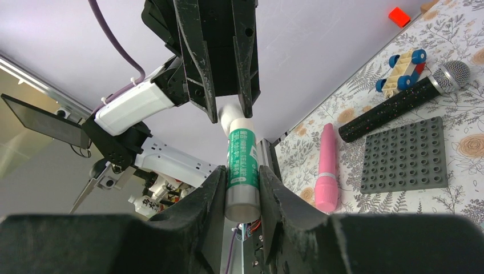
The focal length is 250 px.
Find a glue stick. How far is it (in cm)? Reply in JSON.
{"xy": [242, 205], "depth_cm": 12.2}
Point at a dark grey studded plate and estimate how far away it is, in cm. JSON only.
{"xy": [404, 164], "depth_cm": 39.9}
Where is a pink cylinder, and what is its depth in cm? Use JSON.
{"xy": [326, 189], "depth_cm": 46.3}
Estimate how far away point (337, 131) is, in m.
0.594
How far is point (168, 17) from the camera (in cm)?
30.2
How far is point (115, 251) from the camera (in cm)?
3.0
